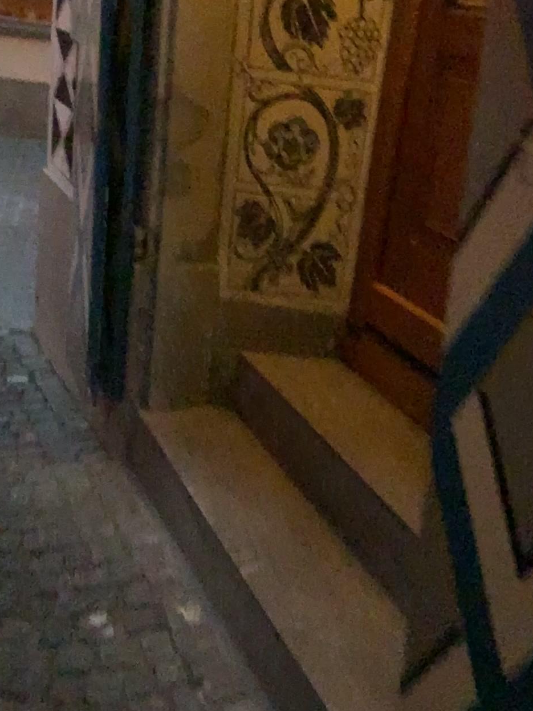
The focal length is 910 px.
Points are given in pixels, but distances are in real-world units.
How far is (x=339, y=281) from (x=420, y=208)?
1.36 feet

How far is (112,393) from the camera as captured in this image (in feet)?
8.96

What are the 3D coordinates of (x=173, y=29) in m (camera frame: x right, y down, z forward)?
(-0.25, -0.87, 2.39)

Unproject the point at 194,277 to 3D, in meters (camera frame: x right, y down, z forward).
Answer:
(-0.22, -0.23, 2.71)

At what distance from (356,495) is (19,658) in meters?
0.80

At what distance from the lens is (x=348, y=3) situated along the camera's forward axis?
2.37m

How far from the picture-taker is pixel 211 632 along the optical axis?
2101mm

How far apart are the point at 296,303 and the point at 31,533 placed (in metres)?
0.96

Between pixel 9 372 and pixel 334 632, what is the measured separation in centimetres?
209

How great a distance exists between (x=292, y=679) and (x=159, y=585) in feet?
1.71

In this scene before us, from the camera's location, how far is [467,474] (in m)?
1.06

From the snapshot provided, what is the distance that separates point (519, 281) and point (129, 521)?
69.9 inches

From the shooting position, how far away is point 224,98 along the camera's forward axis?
2.49 m

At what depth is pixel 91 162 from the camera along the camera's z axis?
2623 millimetres

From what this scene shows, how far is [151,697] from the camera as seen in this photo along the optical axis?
6.35 ft

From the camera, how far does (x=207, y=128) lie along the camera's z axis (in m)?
2.55

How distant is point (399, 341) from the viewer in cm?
246

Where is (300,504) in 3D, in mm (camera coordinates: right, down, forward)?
(88, 370, 2319)
